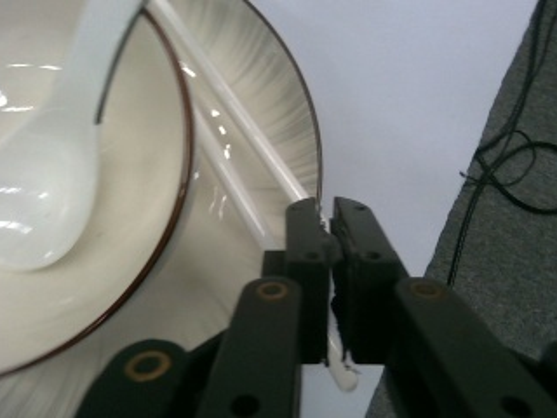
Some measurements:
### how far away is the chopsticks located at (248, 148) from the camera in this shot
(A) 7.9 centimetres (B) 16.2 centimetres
B

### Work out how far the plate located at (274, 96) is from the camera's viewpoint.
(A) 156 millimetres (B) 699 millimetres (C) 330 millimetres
A

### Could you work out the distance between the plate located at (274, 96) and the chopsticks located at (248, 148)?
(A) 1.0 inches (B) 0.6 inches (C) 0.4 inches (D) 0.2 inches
A

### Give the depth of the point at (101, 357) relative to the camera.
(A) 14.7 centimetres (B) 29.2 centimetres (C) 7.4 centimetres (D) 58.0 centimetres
A

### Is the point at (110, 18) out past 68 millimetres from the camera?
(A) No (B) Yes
B

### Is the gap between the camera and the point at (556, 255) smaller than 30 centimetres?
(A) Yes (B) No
B

